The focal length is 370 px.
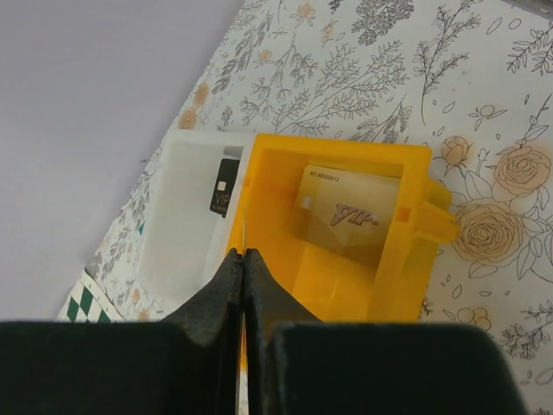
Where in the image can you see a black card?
(225,185)

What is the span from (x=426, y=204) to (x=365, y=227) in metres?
0.056

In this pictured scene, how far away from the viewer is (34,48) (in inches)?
13.83

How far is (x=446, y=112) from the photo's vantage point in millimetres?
263

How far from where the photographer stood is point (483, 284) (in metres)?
0.230

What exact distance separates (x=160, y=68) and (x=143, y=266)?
0.243 metres

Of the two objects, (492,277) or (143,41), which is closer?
(492,277)

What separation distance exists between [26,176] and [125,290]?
0.193m

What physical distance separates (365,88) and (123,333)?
1.007 feet

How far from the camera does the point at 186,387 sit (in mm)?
37

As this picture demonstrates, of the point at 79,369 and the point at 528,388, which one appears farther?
the point at 528,388

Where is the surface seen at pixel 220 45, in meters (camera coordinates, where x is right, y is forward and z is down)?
(-0.068, 0.449, -0.196)

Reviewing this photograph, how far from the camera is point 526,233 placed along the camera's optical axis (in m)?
0.222

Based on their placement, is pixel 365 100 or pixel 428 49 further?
pixel 365 100

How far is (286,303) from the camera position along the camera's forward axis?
0.091m

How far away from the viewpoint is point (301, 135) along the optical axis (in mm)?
343

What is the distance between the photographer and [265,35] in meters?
0.398

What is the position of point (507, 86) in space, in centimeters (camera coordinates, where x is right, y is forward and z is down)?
(14.2, 24.1, -7.5)
